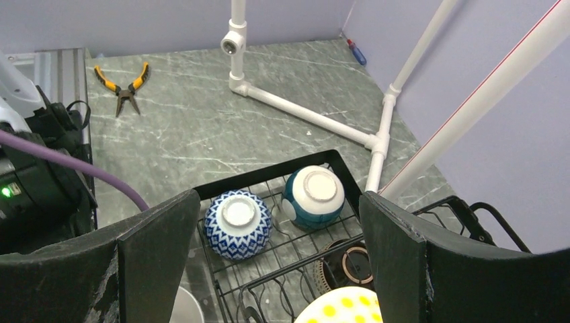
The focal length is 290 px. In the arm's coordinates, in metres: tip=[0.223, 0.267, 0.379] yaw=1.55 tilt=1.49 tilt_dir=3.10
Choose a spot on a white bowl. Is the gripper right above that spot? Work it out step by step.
White bowl: at (189, 302)
Spot straight below the gripper: (239, 307)
Error right in the image ≈ -0.072 m
Error up in the image ≈ 0.001 m
Image right, in the arm's axes = (cos(yaw), sin(yaw)) = (cos(1.55), sin(1.55)) = (0.021, 1.000)
Image up, in the arm's axes = (-sin(yaw), cos(yaw)) = (-1.000, 0.021)
Move = error right · image right + error up · image up = -0.072 · (0.021, 1.000) + 0.001 · (-1.000, 0.021) = (-0.003, -0.072) m
Target = tip + move = (0.223, 0.267) + (-0.003, -0.072) = (0.220, 0.195) m
Length of the move = √((-0.003)² + (-0.072)²) = 0.072 m
Lined up (within 0.02 m)? 0.072 ≥ 0.02, so no
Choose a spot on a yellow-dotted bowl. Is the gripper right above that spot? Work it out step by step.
Yellow-dotted bowl: at (349, 304)
Spot straight below the gripper: (239, 307)
Error right in the image ≈ 0.074 m
Error up in the image ≈ -0.032 m
Image right, in the arm's axes = (cos(yaw), sin(yaw)) = (cos(1.55), sin(1.55)) = (0.021, 1.000)
Image up, in the arm's axes = (-sin(yaw), cos(yaw)) = (-1.000, 0.021)
Move = error right · image right + error up · image up = 0.074 · (0.021, 1.000) + (-0.032) · (-1.000, 0.021) = (0.034, 0.073) m
Target = tip + move = (0.223, 0.267) + (0.034, 0.073) = (0.257, 0.340) m
Length of the move = √(0.034² + 0.073²) = 0.081 m
Lined up (within 0.02 m)? 0.081 ≥ 0.02, so no
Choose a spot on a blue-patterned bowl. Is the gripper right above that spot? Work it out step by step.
Blue-patterned bowl: at (238, 214)
Spot straight below the gripper: (239, 307)
Error right in the image ≈ -0.017 m
Error up in the image ≈ 0.118 m
Image right, in the arm's axes = (cos(yaw), sin(yaw)) = (cos(1.55), sin(1.55)) = (0.021, 1.000)
Image up, in the arm's axes = (-sin(yaw), cos(yaw)) = (-1.000, 0.021)
Move = error right · image right + error up · image up = -0.017 · (0.021, 1.000) + 0.118 · (-1.000, 0.021) = (-0.118, -0.015) m
Target = tip + move = (0.223, 0.267) + (-0.118, -0.015) = (0.105, 0.252) m
Length of the move = √((-0.118)² + (-0.015)²) = 0.119 m
Lined up (within 0.02 m)? 0.119 ≥ 0.02, so no
